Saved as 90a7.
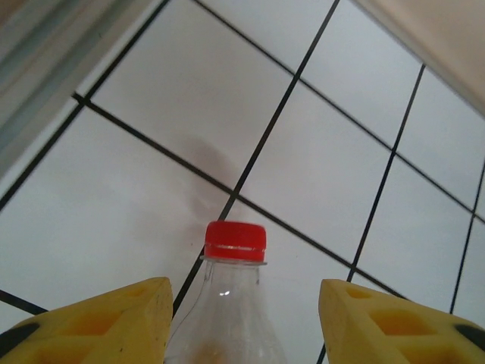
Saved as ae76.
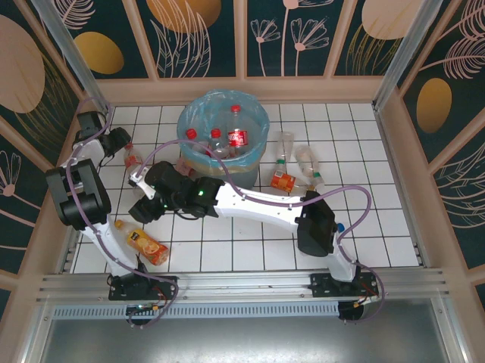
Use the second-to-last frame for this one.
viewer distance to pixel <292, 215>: 19.8 centimetres
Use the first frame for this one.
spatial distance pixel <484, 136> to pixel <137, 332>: 34.6 centimetres
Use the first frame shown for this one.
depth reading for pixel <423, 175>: 24.7 centimetres
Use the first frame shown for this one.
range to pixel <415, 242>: 23.2 centimetres
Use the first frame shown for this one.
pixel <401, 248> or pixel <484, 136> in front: pixel <401, 248>
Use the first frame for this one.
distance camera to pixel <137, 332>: 6.7 centimetres
